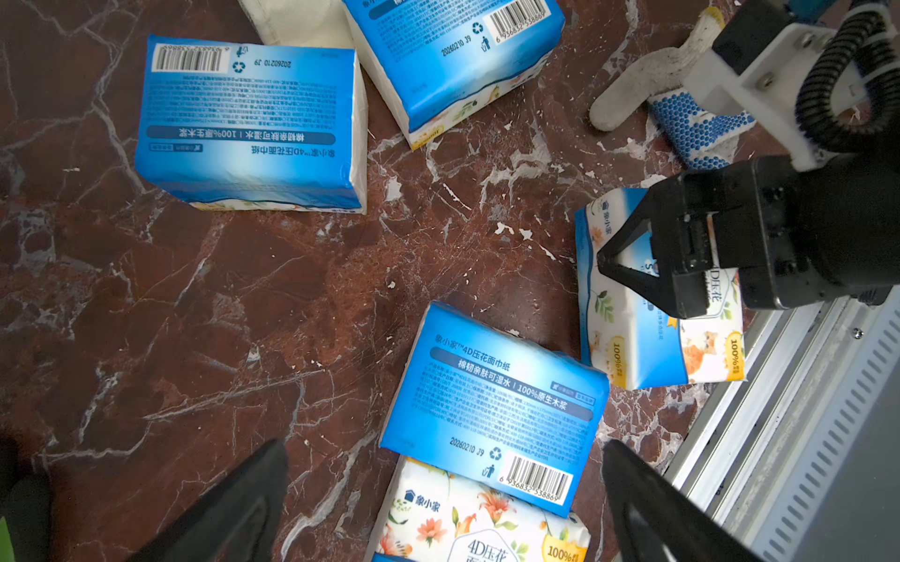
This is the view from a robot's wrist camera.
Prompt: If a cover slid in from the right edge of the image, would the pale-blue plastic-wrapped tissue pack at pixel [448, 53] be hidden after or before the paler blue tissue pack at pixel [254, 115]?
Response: before

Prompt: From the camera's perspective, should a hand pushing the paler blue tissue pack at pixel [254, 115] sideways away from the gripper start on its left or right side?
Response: right

